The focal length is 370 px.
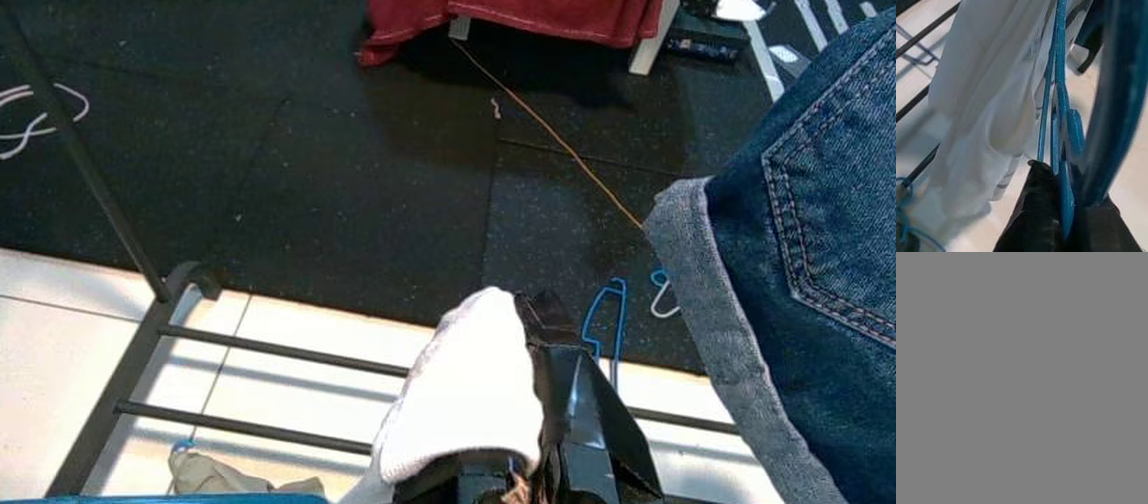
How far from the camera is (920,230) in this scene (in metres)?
0.818

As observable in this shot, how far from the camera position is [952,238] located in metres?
0.831

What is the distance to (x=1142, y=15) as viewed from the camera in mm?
76

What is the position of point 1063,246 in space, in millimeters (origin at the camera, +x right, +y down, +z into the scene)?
(8, 23, 68)

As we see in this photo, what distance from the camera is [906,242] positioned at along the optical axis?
768 millimetres

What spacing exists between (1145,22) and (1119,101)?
0.017 metres

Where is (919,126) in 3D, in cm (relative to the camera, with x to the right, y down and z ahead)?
(-25.7, 0.1, 90.8)

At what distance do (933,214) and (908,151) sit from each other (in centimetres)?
16.3

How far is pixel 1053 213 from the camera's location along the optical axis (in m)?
0.072

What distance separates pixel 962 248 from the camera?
2.716ft

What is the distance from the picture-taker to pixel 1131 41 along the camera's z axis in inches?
3.01

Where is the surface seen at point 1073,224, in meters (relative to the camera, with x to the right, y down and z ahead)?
(0.010, 0.019, 0.069)

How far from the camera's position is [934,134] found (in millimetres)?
914

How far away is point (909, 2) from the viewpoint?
3.434 feet
